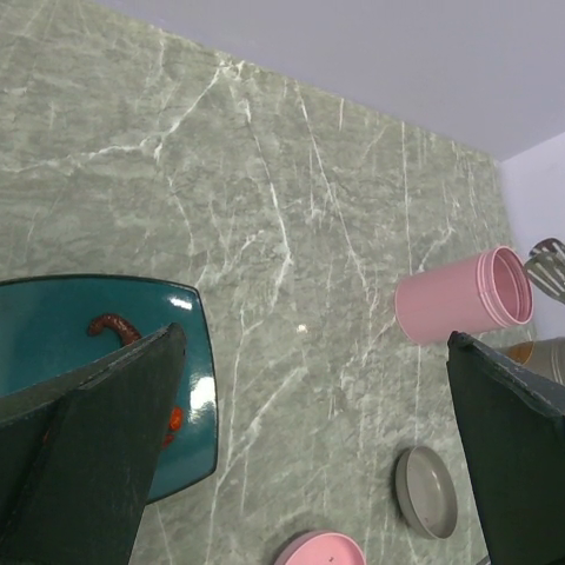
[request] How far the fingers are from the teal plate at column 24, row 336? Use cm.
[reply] 28.9
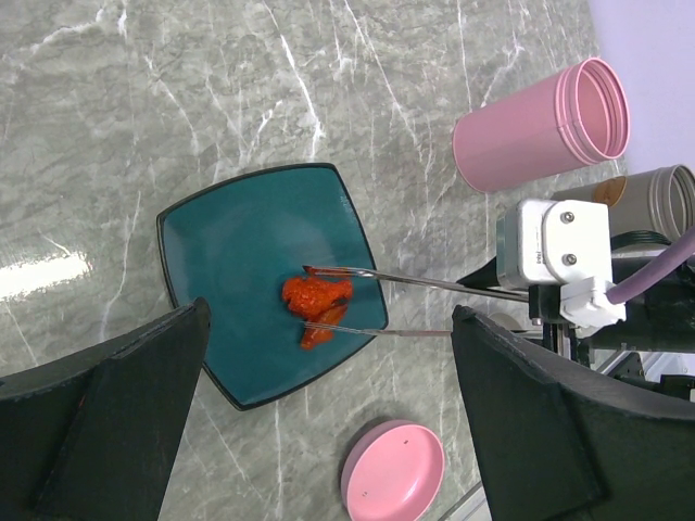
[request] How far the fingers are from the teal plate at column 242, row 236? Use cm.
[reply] 22.3
